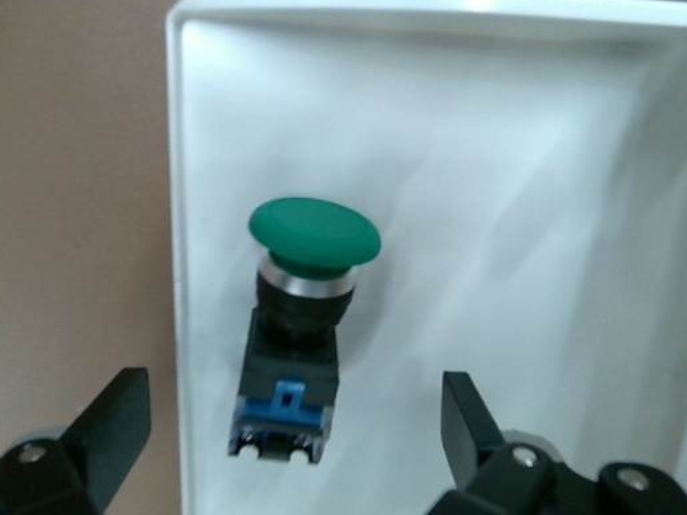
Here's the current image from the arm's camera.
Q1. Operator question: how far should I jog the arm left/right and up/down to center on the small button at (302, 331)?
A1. Right by 0 centimeters, up by 2 centimeters.

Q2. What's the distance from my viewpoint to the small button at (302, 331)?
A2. 15 centimeters.

